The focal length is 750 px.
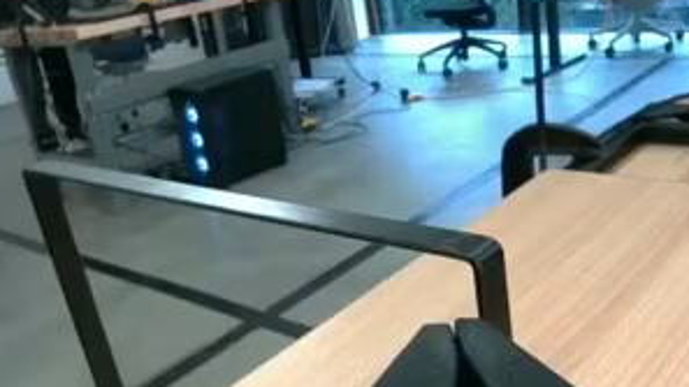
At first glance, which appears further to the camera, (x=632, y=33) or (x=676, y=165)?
(x=632, y=33)

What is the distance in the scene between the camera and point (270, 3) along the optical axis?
142.07 inches

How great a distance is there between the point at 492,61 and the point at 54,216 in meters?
4.854

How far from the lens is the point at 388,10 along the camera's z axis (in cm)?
538.3

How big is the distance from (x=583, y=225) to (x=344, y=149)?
3246 mm

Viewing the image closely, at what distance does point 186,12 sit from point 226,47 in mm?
495

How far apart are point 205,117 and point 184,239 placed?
0.616 meters

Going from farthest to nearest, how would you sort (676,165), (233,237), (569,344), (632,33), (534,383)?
(632,33)
(233,237)
(676,165)
(569,344)
(534,383)

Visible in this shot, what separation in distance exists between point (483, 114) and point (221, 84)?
1377 mm

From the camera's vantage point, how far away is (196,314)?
8.001ft

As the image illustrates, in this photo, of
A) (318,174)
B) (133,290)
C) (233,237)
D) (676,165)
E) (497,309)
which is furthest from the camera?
(318,174)

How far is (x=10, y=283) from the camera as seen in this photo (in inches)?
115.86

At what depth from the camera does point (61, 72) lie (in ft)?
11.976

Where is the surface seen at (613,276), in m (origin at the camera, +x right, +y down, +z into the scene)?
(0.149, 0.046, 0.408)

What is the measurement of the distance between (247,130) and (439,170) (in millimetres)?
933

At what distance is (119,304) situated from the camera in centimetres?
261.1

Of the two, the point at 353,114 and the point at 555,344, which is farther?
the point at 353,114

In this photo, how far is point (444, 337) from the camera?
0.098 m

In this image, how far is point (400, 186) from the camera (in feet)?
10.259

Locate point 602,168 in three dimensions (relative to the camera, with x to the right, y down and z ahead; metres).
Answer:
(0.240, -0.024, 0.689)

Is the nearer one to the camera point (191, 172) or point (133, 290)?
point (133, 290)

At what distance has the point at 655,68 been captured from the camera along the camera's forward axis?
12.536ft

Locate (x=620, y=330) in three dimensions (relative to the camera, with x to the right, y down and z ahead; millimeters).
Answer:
(134, 66, 355)
